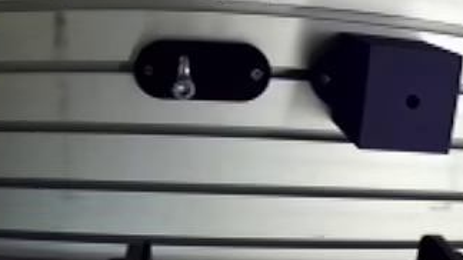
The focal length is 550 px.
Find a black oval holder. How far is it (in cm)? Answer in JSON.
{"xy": [202, 70], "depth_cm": 40.6}
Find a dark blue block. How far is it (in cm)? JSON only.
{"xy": [390, 95], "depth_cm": 35.7}
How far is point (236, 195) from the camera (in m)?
0.461
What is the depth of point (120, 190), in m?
0.460
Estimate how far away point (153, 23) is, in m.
0.406
